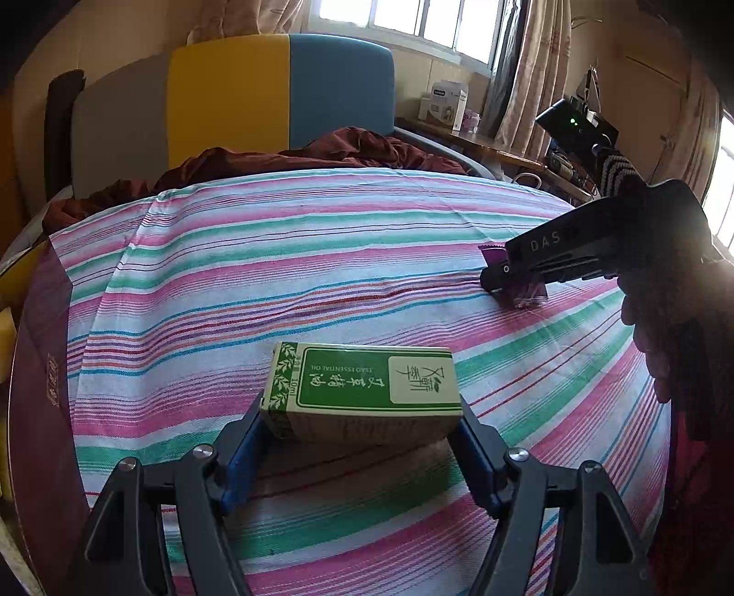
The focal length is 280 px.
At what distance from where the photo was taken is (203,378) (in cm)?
12.1

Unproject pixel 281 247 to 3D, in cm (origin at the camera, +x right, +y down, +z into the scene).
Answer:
(-6.1, -5.6, 20.6)

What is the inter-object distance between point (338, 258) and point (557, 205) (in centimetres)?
59.2

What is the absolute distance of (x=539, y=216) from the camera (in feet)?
1.284

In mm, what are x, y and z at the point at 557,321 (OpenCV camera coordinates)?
(163, 0, 194)

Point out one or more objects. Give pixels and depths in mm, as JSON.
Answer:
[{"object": "green box", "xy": [367, 390], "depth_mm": 95}, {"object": "striped cloth", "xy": [275, 257], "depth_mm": 197}]

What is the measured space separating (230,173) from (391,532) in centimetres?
41.1

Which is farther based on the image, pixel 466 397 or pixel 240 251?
pixel 240 251

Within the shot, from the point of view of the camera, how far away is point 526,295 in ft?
0.627

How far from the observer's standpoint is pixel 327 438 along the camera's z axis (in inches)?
4.03

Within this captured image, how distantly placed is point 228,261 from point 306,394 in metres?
0.140

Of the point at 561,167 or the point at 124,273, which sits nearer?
the point at 124,273

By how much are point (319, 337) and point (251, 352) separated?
0.037m

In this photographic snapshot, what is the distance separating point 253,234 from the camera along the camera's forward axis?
0.216 m

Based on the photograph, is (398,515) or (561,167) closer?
(398,515)

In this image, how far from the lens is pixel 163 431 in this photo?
0.326 ft

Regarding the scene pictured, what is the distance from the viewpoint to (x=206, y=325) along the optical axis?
144mm

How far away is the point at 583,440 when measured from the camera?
0.386 ft
